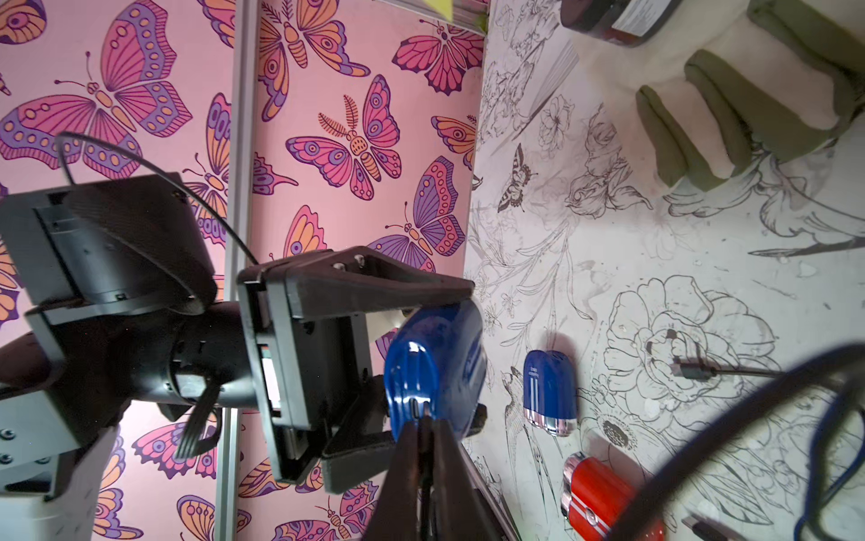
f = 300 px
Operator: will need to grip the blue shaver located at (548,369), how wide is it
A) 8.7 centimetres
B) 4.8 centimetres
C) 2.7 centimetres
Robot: B)
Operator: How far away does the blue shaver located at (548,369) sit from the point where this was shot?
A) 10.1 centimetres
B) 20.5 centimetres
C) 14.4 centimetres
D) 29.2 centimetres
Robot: D)
